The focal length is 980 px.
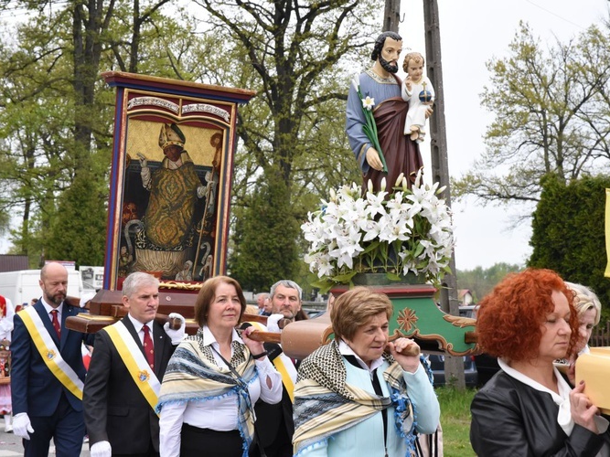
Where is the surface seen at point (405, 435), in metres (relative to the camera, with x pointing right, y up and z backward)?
(0.41, -0.84, -3.97)

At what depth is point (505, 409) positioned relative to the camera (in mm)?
3134

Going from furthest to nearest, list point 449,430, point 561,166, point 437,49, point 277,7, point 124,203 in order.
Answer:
1. point 561,166
2. point 277,7
3. point 437,49
4. point 449,430
5. point 124,203

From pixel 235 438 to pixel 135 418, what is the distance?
44.2 inches

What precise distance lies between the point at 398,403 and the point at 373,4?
2379cm

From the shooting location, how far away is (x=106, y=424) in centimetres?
582

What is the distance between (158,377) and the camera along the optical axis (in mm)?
5982

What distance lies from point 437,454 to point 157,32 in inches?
991

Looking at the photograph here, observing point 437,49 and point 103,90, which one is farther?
point 103,90

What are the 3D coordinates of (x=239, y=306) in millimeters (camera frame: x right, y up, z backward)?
(-344, -409, -5097)

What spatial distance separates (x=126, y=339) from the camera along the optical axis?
5.97 m

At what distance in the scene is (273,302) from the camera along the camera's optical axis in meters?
6.99

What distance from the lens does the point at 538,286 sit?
129 inches

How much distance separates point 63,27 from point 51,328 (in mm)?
24558

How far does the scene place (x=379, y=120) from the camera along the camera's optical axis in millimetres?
6208

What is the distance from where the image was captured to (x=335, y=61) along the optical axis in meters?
26.5

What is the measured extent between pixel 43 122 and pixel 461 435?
21.7 meters

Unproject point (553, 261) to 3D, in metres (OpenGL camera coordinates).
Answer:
(4.05, -0.54, -15.88)

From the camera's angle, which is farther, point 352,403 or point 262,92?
point 262,92

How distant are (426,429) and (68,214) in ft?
82.6

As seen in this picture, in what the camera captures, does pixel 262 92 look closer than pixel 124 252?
No

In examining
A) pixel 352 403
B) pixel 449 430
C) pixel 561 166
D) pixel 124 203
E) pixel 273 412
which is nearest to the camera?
pixel 352 403

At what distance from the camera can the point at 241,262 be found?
90.4 feet
